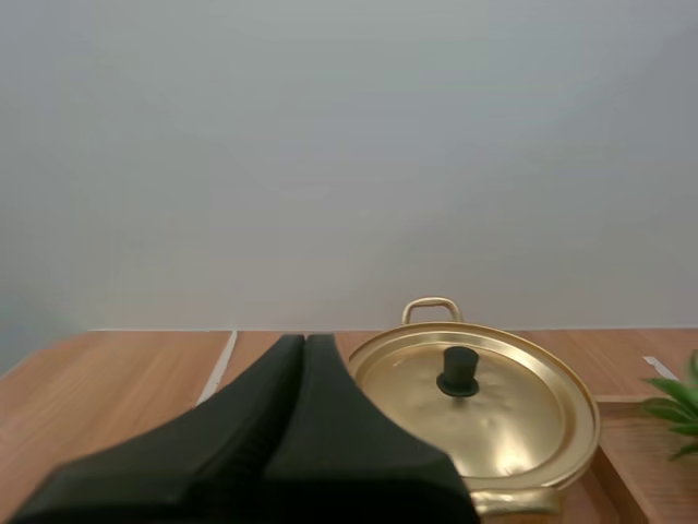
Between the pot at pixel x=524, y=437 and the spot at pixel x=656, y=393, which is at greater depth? The spot at pixel x=656, y=393.
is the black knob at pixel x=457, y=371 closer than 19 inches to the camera Yes.
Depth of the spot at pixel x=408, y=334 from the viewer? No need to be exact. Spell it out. Fourteen inches.
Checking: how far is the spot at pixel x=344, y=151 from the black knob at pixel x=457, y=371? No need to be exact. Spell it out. Ten inches.
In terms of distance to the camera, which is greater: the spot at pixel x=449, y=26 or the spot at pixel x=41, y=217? The spot at pixel x=41, y=217.
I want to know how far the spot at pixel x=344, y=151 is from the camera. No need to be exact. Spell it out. Seventeen inches.
